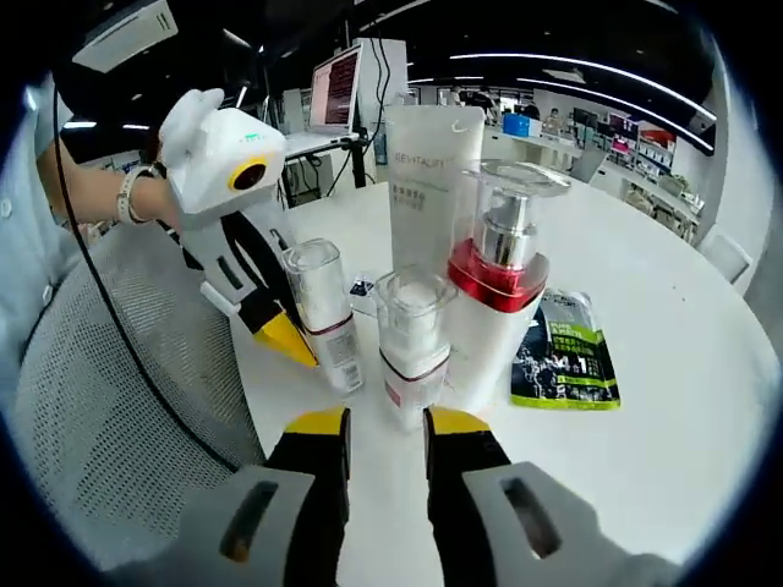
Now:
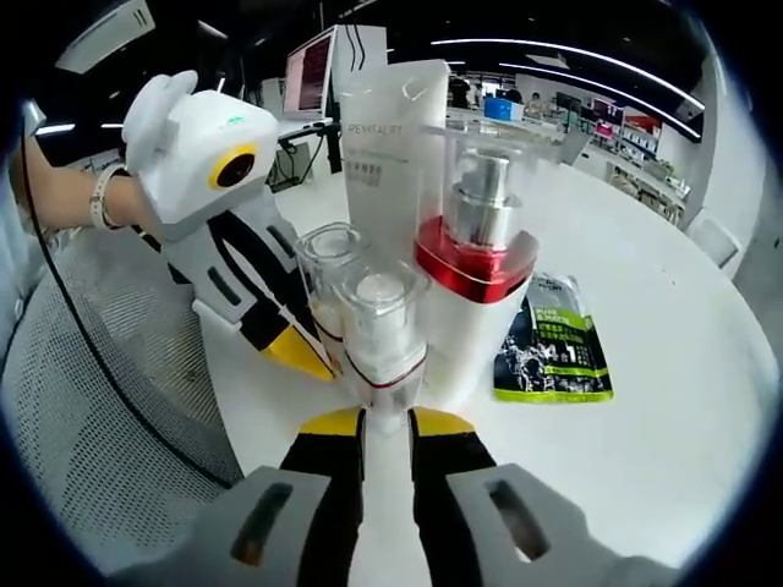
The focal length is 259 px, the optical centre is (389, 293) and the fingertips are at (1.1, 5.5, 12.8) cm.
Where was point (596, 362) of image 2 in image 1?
[606, 373]
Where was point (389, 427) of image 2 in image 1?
[410, 423]
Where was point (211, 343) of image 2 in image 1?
[237, 342]
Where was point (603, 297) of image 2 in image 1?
[615, 310]
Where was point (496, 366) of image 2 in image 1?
[513, 373]
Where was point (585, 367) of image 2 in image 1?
[595, 378]
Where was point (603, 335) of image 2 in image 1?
[613, 349]
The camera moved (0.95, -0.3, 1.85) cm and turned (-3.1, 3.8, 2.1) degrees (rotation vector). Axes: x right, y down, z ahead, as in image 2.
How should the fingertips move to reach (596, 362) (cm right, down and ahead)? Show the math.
In image 1: (606, 373)
Lens distortion: too large to triangulate
Depth ≈ 16.8 cm
Right of the camera ≈ 18.5 cm
Down from the camera ≈ 6.2 cm
From the fingertips = (right, down, depth) - fingertips = (18.5, 6.2, 16.8) - (1.1, 5.5, 12.8) = (17.4, 0.7, 4.0) cm
Between the fingers? no
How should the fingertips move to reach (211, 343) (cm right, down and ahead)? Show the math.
In image 1: (237, 342)
Lens distortion: too large to triangulate
Depth ≈ 20.4 cm
Right of the camera ≈ -17.3 cm
Down from the camera ≈ 4.8 cm
From the fingertips = (right, down, depth) - fingertips = (-17.3, 4.8, 20.4) - (1.1, 5.5, 12.8) = (-18.4, -0.7, 7.6) cm
Between the fingers? no
